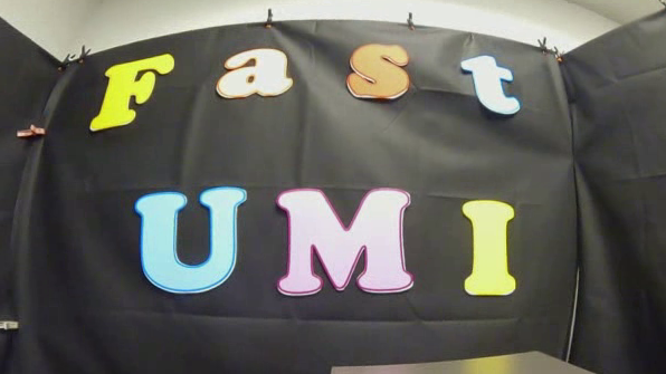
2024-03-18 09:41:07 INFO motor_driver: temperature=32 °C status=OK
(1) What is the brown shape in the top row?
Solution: It is a cut-out letter S.
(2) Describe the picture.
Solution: Colourful cut-out letters are fixed to a black fabric backdrop held up by clips, with the corner of a flat surface at the bottom.
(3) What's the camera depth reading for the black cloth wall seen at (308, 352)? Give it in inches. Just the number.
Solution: 31.9
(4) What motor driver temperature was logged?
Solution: 32 °C
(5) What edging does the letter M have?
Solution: A dark purple outline
